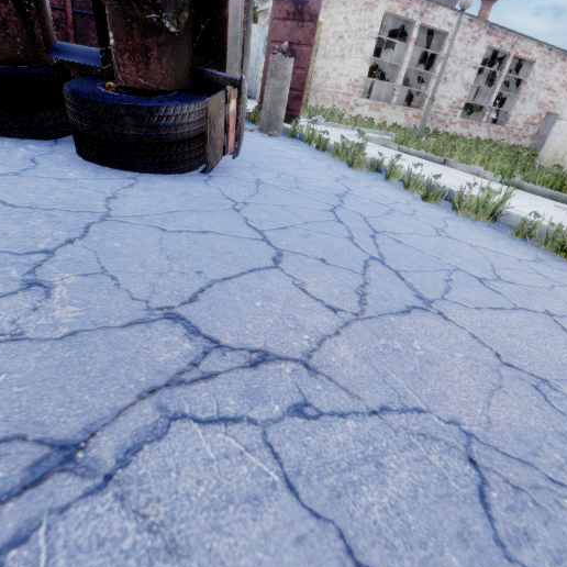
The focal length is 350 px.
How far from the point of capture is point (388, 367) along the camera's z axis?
1.38 m

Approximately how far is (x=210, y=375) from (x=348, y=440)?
48 cm

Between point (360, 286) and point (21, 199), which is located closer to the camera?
point (360, 286)

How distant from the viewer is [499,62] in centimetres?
2157

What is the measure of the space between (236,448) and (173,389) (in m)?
0.28

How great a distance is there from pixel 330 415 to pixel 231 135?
3.65 metres

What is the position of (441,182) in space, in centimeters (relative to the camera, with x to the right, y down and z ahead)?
(247, -158, 574)

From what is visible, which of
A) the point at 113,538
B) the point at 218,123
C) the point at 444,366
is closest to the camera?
the point at 113,538

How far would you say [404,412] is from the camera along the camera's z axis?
46.6 inches

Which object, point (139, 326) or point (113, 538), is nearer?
point (113, 538)

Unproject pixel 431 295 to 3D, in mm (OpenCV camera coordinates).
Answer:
(826, 67, 2033)

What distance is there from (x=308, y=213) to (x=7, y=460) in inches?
101

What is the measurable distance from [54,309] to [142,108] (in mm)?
2188

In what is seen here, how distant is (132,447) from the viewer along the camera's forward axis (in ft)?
2.86

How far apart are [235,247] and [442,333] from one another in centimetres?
119

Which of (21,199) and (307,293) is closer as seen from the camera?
(307,293)

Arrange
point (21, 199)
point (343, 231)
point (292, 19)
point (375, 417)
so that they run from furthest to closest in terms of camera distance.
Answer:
point (292, 19)
point (343, 231)
point (21, 199)
point (375, 417)

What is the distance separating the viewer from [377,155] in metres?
7.56

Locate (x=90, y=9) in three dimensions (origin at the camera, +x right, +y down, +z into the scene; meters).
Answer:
(-4.33, -6.13, 7.76)

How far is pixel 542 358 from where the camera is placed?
1.66 metres

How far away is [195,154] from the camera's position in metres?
3.36

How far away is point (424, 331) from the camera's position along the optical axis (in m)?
1.67

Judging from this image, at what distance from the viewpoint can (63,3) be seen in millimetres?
7754
